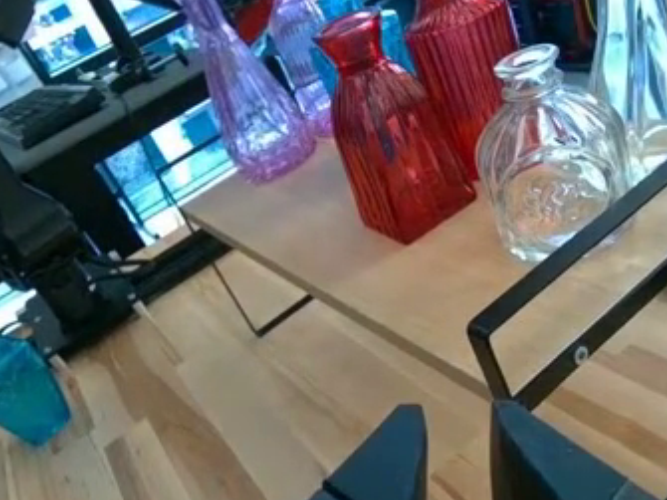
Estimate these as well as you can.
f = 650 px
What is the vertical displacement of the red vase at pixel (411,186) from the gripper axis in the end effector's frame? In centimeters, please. Target offset 0.2 centimetres up.
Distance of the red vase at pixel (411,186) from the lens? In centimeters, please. Depth: 33.9 centimetres.
